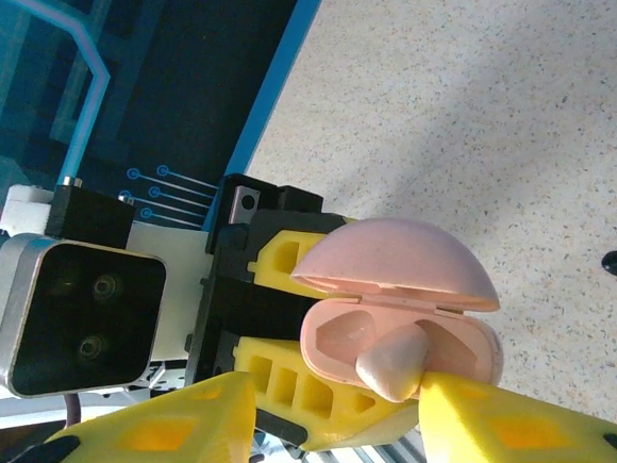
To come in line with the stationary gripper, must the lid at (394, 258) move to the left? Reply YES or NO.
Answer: YES
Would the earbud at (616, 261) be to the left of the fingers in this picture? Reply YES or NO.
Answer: NO
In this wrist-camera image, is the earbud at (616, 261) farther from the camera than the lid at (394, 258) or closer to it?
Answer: farther
